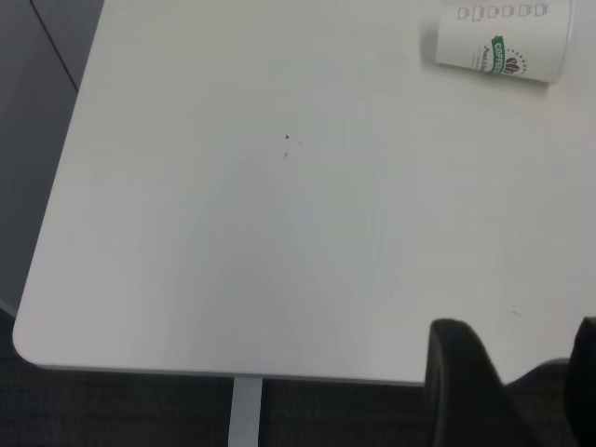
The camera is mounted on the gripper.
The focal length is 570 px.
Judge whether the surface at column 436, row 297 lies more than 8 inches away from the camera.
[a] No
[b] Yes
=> b
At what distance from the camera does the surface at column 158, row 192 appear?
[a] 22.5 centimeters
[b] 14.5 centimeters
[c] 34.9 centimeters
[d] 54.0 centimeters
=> d
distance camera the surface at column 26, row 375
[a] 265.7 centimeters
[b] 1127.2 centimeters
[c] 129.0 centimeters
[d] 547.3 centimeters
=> c
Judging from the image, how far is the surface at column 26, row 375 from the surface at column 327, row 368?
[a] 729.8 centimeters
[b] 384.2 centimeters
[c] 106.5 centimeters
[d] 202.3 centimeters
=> c
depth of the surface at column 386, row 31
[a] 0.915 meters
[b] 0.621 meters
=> b
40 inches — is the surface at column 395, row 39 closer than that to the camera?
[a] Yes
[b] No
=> a
